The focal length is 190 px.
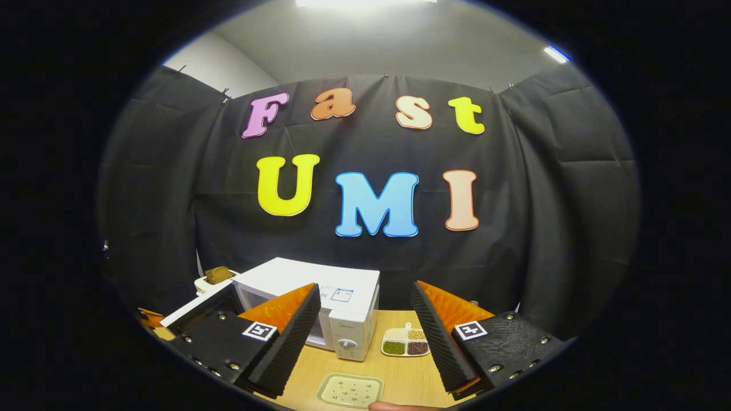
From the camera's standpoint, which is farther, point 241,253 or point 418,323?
point 241,253

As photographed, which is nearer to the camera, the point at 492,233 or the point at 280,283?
the point at 280,283

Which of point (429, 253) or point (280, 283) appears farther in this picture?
point (429, 253)

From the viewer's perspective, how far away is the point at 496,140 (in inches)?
26.25

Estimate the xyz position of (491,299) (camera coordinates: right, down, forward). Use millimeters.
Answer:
(602, 492, 623)

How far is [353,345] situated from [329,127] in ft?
2.96

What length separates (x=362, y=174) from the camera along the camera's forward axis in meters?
0.73

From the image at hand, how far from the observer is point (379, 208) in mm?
721

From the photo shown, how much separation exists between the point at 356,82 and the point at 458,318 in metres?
1.08

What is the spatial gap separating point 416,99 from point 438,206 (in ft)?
1.98

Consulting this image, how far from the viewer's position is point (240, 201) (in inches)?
30.38

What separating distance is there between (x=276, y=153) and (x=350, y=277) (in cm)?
70.9

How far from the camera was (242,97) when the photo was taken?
757 mm

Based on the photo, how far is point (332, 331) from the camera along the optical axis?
307 mm

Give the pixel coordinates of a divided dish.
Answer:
(407, 346)

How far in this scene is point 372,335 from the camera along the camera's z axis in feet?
1.37

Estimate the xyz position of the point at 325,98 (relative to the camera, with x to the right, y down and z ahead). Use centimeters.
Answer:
(-20.6, -64.1, 75.6)

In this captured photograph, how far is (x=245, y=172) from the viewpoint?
77.1 cm
